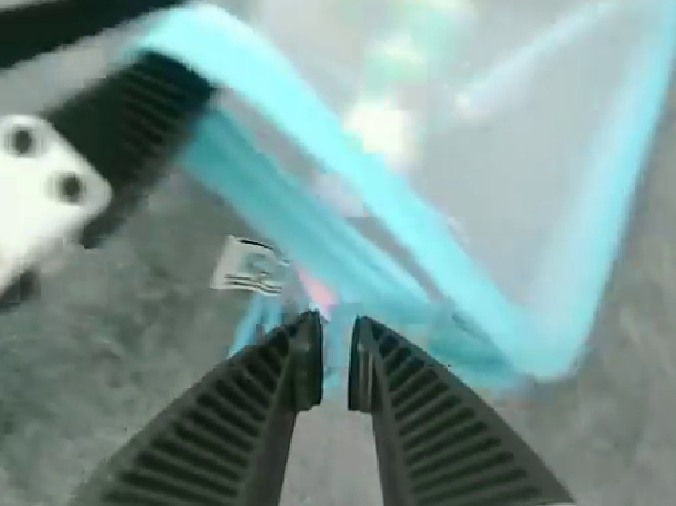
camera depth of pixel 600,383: 26 centimeters
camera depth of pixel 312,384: 12 centimeters
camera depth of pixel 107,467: 9 centimeters
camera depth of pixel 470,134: 24 centimeters
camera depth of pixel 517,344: 14 centimeters
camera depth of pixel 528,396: 26 centimeters
